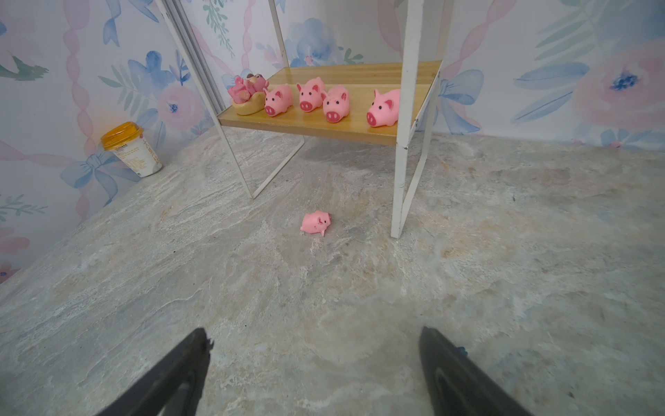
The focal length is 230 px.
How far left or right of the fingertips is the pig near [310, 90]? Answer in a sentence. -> To be in line with the pig near [310, 90], the fingertips should slide 0.5 inches left.
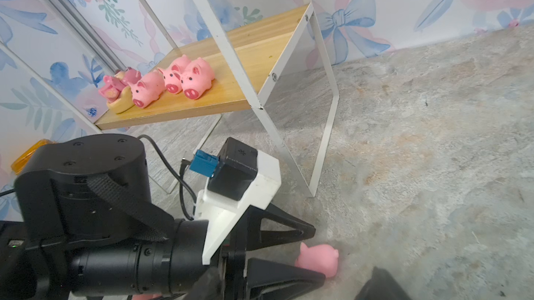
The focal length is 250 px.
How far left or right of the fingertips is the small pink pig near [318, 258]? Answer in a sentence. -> To be in line with the small pink pig near [318, 258], the fingertips should slide 0.7 inches right.
